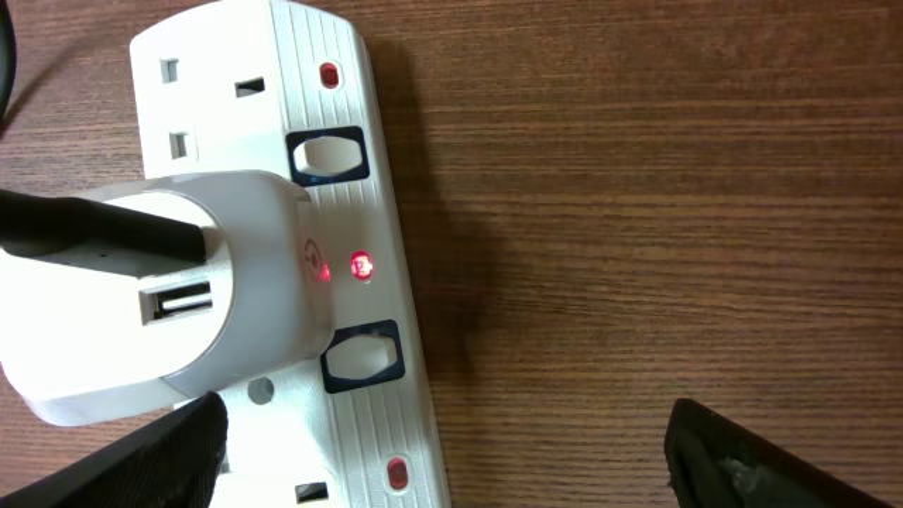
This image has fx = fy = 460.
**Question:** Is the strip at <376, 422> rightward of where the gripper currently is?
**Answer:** No.

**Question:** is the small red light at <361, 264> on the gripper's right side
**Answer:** No.

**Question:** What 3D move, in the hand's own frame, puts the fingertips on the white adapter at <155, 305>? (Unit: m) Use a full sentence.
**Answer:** Your fingertips get to the white adapter at <155, 305> if you move the hand 0.056m left, 0.025m up and 0.004m forward.

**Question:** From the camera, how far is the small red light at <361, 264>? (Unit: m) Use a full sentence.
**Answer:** The camera depth at the small red light at <361, 264> is 0.121m.

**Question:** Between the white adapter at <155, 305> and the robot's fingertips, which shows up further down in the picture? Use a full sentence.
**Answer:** In the picture, the robot's fingertips appear further down.

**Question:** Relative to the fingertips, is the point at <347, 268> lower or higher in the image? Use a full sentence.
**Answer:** In the image, the point at <347, 268> appears higher than the fingertips.

